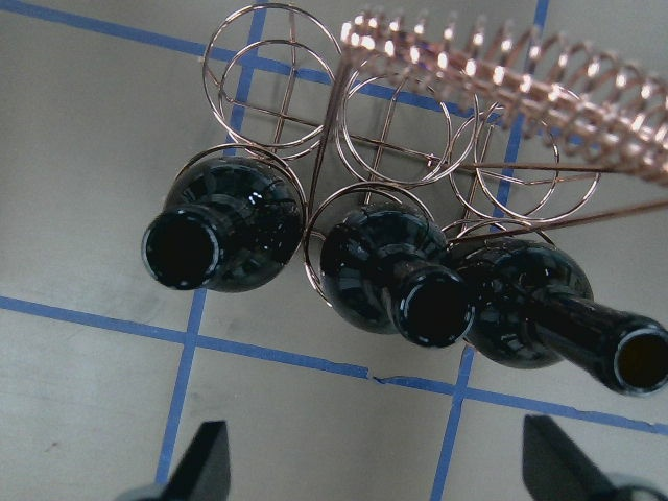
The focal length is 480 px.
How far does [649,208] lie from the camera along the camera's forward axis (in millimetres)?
424

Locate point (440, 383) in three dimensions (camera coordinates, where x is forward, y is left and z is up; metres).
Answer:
(0.423, -0.088, -0.119)

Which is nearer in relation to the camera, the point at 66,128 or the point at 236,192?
the point at 236,192

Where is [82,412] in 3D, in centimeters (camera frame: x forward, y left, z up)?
(40.4, 21.6, -13.9)

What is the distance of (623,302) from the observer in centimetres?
42.9

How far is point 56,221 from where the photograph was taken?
39.6cm

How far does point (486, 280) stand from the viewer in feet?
0.87

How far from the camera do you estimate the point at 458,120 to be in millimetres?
413

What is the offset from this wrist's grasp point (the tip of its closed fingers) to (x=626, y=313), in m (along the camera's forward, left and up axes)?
(0.019, -0.096, 0.035)

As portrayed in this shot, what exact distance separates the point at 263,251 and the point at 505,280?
0.423 feet

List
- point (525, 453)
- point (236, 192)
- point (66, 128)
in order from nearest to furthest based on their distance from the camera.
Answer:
1. point (525, 453)
2. point (236, 192)
3. point (66, 128)

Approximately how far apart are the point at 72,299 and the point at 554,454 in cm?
39.2

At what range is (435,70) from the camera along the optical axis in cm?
9.7

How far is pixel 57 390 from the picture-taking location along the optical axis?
40.2 cm

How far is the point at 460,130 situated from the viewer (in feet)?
1.34

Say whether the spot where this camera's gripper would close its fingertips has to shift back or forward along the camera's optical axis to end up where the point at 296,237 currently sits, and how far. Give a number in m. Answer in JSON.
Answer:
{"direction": "forward", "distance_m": 0.094}

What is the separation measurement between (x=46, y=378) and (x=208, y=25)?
0.32 metres

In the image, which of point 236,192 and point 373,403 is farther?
point 373,403

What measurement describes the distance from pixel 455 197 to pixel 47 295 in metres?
0.35

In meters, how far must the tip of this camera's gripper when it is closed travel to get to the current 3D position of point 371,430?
0.28

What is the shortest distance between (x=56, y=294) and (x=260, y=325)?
0.17 metres

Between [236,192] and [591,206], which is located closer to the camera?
[236,192]

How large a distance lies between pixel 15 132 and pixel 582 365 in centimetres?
43.6

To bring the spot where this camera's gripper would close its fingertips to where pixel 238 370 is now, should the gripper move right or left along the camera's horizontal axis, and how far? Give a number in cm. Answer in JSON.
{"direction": "left", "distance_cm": 9.8}

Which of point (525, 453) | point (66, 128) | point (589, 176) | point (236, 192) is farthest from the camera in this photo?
point (589, 176)

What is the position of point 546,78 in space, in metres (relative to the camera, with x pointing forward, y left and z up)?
(0.098, -0.042, 0.034)

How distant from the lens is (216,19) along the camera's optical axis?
39.7cm
